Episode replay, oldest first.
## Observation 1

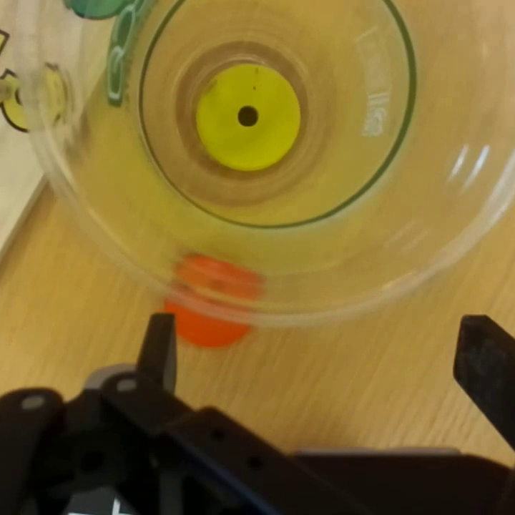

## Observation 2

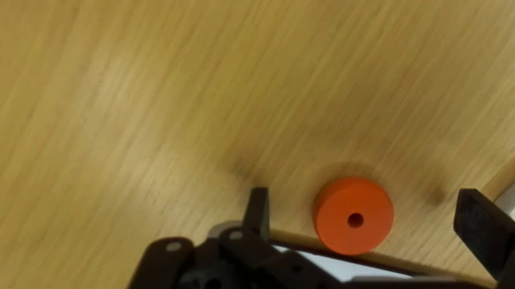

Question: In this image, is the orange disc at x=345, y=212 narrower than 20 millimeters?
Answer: No

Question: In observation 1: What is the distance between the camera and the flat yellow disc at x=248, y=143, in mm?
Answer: Around 188 millimeters

